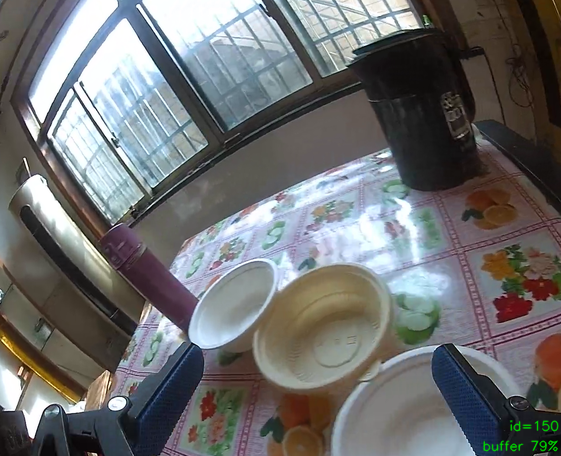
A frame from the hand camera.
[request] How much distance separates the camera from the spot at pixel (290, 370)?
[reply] approximately 25.7 cm
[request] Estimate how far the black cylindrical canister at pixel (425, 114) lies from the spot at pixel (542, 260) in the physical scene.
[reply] approximately 24.6 cm
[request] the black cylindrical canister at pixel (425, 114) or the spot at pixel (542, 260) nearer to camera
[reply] the spot at pixel (542, 260)
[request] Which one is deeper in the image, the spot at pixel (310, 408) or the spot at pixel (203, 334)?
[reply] the spot at pixel (203, 334)
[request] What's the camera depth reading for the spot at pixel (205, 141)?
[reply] approximately 155.3 cm
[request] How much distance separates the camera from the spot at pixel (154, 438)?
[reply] approximately 6.0 cm
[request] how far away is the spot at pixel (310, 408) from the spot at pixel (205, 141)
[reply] approximately 157.4 cm
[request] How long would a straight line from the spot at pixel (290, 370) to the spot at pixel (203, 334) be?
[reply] approximately 14.8 cm
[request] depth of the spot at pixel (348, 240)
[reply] approximately 40.6 cm
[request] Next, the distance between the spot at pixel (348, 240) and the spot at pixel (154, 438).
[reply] approximately 37.8 cm
